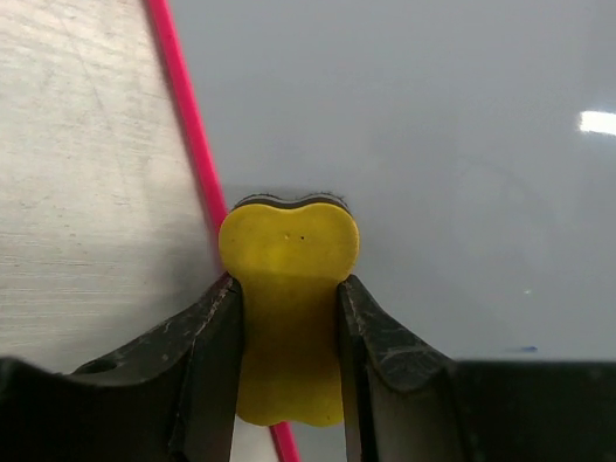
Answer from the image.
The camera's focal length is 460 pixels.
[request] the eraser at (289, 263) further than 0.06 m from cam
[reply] Yes
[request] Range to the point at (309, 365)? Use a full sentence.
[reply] In this image, the depth of the point at (309, 365) is roughly 0.138 m.
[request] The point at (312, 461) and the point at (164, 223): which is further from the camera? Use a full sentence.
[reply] As for the point at (312, 461) and the point at (164, 223), the farther away is the point at (312, 461).
